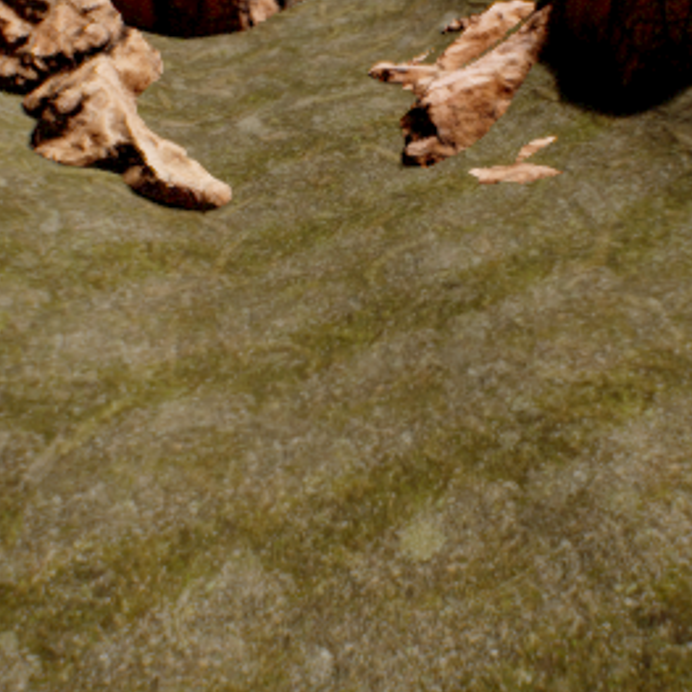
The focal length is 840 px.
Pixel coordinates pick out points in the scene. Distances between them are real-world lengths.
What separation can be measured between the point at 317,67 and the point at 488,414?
13.1 metres

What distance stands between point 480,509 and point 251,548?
296cm

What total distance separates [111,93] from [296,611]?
13.4 m

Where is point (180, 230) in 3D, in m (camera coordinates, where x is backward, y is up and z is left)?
(-16.79, 2.40, 3.25)

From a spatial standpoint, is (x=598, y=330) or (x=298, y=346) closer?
(x=598, y=330)

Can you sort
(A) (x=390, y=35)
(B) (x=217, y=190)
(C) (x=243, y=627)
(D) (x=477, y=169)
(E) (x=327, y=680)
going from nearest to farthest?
(E) (x=327, y=680)
(C) (x=243, y=627)
(D) (x=477, y=169)
(B) (x=217, y=190)
(A) (x=390, y=35)

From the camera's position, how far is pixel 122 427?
43.1 ft

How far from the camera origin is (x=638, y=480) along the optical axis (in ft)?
34.9

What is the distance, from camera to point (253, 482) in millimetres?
12244

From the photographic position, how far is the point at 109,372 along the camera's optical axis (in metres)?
14.0

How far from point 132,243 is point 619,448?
9.76 meters

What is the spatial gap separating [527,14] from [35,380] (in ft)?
46.4

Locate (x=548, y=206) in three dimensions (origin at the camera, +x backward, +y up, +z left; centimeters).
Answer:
(-1505, 261, -374)

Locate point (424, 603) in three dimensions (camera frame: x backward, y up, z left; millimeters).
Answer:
(-10442, -2854, -954)

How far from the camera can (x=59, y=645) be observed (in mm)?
11037

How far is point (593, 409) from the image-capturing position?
38.0ft

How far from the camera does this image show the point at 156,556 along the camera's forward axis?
1161 cm

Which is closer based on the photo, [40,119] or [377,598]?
[377,598]

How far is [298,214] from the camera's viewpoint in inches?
660

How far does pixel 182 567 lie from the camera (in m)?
11.5

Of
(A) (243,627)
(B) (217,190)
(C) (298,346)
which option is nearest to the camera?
(A) (243,627)

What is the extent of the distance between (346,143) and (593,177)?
584 centimetres
